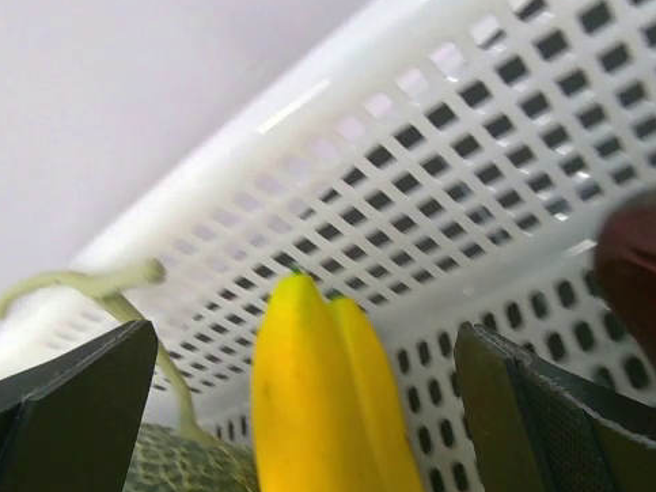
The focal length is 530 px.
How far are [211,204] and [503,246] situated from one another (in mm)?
101

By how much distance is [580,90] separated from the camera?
145 millimetres

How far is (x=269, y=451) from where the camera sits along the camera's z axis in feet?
0.458

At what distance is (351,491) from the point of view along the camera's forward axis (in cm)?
13.5

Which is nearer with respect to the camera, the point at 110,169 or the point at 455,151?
the point at 455,151

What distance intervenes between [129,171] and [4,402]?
0.592 ft

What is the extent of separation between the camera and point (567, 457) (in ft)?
0.287

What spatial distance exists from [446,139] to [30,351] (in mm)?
193

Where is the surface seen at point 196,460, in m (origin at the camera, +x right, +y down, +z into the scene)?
(-0.041, 0.066, 0.159)

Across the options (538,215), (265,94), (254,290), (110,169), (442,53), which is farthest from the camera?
(110,169)

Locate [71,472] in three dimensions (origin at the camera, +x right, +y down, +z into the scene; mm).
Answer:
(-47, 42, 94)

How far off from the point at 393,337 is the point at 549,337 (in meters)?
0.060

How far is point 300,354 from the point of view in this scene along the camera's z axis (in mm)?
153

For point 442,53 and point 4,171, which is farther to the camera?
point 4,171

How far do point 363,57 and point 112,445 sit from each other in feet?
0.352

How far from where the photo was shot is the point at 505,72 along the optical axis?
0.139 m

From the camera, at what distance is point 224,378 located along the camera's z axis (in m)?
0.259

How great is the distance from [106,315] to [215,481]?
3.61 inches

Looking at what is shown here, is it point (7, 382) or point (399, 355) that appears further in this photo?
point (399, 355)

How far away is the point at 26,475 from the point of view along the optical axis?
0.262 feet

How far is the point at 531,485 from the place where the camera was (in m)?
0.099

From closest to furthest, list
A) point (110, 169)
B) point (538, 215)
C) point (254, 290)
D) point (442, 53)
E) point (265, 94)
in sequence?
1. point (442, 53)
2. point (265, 94)
3. point (538, 215)
4. point (254, 290)
5. point (110, 169)

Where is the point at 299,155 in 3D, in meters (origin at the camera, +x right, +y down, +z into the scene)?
(-0.008, -0.026, 0.155)
